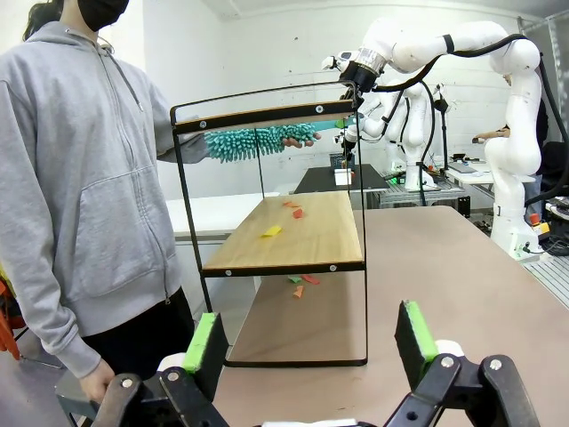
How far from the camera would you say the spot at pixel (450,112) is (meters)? 3.36
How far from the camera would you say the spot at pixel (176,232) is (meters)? 1.21
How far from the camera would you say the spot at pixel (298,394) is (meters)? 0.37
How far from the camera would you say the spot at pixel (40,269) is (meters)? 0.36
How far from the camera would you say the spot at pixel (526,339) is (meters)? 0.37
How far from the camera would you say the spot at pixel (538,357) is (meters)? 0.33
